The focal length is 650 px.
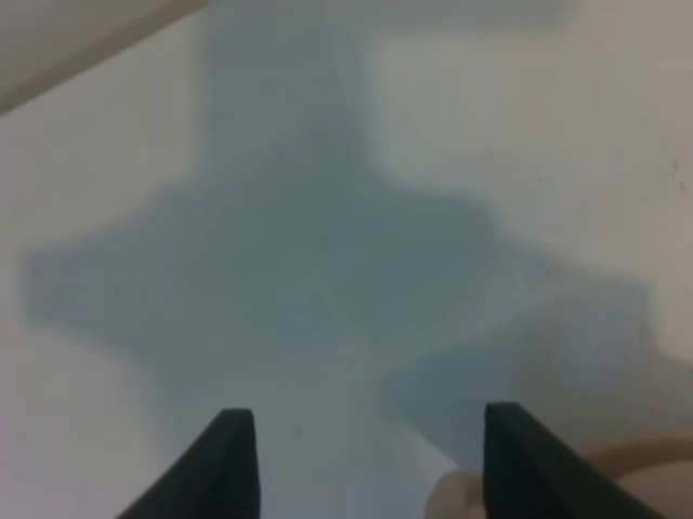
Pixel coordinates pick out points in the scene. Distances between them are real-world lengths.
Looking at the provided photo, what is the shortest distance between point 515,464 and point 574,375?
0.105m

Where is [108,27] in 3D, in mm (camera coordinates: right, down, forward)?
(-88, -85, 239)

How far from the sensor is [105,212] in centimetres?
22.7

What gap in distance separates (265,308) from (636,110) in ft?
0.428

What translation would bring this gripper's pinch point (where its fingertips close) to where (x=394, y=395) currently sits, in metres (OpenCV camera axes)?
(0.010, 0.011, 0.083)

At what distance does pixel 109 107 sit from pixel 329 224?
0.089m

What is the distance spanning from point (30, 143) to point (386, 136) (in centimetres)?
12.6

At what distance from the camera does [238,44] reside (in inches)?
8.84

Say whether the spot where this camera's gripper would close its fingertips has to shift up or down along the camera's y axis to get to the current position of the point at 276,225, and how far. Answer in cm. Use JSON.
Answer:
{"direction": "up", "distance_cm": 4.3}

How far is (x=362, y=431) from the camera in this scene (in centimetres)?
20.7

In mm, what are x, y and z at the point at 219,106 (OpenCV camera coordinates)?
(-45, -53, 224)

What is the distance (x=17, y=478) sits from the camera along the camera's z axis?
0.224 m

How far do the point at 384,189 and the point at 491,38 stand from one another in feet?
0.191

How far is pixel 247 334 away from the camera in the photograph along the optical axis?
0.216 m

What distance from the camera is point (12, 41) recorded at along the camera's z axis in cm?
24.3

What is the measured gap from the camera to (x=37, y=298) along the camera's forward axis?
0.749 feet

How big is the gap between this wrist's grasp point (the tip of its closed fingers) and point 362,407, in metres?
0.086

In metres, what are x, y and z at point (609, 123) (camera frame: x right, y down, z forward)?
(0.078, -0.043, 0.202)

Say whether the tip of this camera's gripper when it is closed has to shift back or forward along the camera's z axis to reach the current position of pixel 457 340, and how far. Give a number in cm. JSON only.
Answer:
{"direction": "forward", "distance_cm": 8.1}

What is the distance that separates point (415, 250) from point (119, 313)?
0.102 m

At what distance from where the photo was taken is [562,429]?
198 mm

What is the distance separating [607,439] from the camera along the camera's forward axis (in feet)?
0.643
